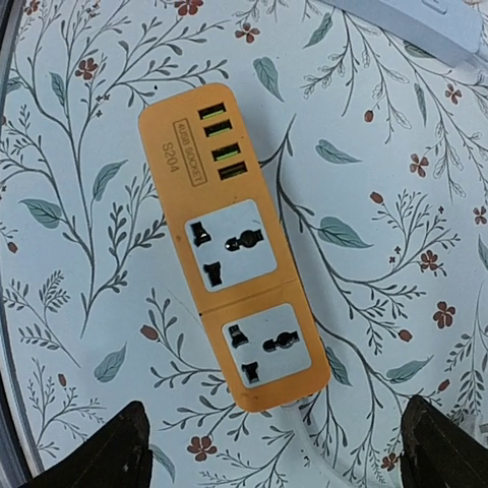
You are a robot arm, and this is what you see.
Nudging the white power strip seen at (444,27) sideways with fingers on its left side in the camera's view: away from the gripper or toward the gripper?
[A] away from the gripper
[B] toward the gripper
[A]
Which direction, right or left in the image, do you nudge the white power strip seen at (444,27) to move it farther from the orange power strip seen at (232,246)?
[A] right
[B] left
[A]
